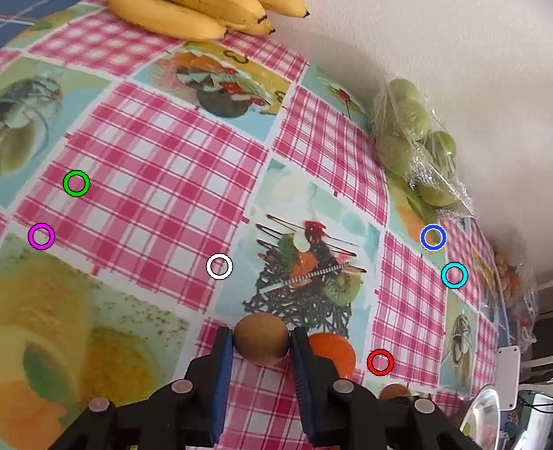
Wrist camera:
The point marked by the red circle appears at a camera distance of 182 millimeters.
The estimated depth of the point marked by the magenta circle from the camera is 102 millimeters.
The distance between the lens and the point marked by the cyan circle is 294 millimeters.
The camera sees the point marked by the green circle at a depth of 122 millimeters.
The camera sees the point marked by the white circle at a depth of 148 millimeters.
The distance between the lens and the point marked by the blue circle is 288 millimeters.
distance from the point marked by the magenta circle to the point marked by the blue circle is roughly 361 millimeters
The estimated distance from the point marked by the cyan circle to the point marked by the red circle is 192 millimeters.
